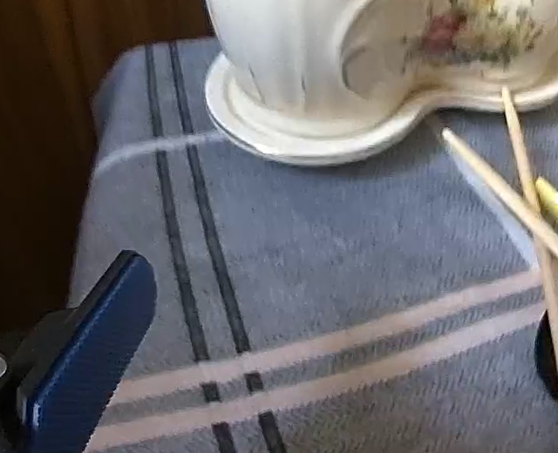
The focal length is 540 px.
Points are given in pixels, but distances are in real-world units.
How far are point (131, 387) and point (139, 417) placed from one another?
0.038ft

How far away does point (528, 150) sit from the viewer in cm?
23.1

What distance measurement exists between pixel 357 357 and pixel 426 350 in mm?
23

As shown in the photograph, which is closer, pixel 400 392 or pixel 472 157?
pixel 400 392

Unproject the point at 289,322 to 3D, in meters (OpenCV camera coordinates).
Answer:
(0.003, 0.034, 0.186)

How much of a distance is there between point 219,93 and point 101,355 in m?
0.159

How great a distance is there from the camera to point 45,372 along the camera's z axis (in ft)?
0.263

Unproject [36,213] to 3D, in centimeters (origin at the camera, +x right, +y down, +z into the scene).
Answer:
(-24.5, -0.1, 50.6)

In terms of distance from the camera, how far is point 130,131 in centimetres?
25.3

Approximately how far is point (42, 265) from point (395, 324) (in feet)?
1.591

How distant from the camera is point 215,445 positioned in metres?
0.159

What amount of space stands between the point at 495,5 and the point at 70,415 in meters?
0.193

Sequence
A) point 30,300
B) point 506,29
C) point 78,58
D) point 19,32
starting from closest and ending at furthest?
point 506,29 < point 19,32 < point 78,58 < point 30,300

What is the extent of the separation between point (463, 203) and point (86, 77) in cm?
33.8

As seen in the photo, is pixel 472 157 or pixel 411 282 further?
pixel 472 157

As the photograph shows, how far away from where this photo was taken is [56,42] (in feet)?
1.279

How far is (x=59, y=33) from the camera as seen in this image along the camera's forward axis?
15.20 inches

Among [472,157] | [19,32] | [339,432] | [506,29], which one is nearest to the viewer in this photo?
[339,432]

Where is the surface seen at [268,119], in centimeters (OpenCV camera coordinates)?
(-0.5, -4.3, 21.4)

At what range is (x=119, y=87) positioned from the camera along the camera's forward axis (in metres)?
0.280

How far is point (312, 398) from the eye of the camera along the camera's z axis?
168 millimetres

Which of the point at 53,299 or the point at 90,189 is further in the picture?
the point at 53,299

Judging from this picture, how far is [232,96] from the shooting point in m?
0.228
